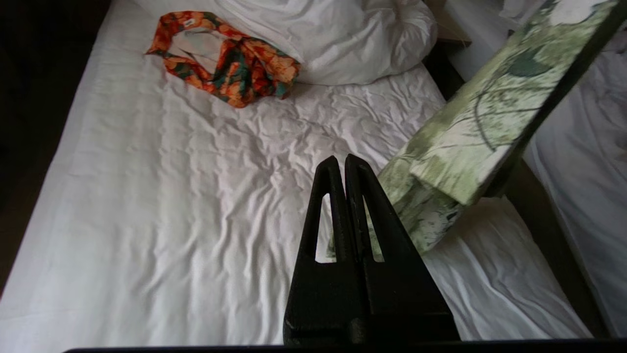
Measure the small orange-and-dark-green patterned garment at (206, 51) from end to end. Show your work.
Actual size: about 45.4 cm
Edges: (158, 25), (287, 95)
Apparent size = sqrt((287 - 158)^2 + (95 - 25)^2) = 147 px
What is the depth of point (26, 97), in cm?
139.4
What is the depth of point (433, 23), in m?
1.251
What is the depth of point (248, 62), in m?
0.880
